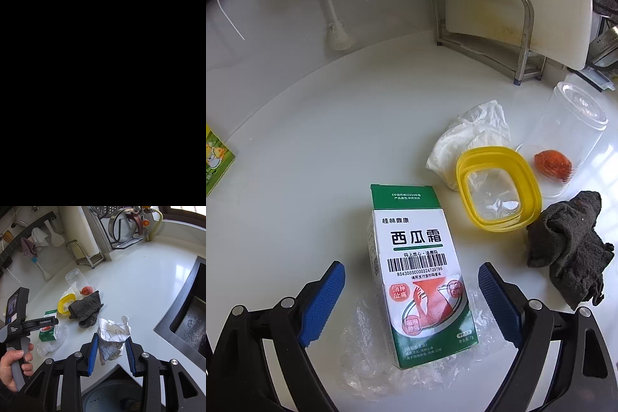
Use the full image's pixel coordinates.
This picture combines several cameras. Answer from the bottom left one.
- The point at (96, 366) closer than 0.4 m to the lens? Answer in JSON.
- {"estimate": true}
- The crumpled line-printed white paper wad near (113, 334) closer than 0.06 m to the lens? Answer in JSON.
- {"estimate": false}
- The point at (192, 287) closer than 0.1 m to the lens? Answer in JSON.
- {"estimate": false}
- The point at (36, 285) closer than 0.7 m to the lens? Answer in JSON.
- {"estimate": true}
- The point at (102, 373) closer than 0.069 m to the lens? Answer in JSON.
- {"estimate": false}
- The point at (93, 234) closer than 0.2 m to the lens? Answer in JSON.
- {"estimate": false}
